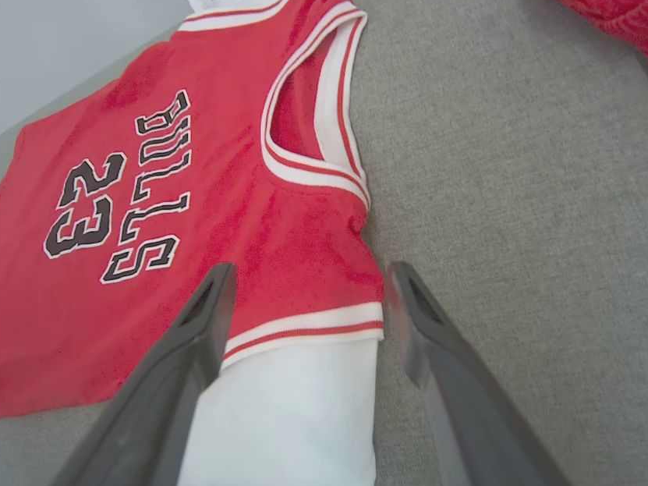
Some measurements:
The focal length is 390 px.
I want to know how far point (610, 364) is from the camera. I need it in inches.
approximately 5.9 in
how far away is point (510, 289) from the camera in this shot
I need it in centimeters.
approximately 17.0 cm
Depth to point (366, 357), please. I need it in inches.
approximately 7.0 in
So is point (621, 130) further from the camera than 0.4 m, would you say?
no
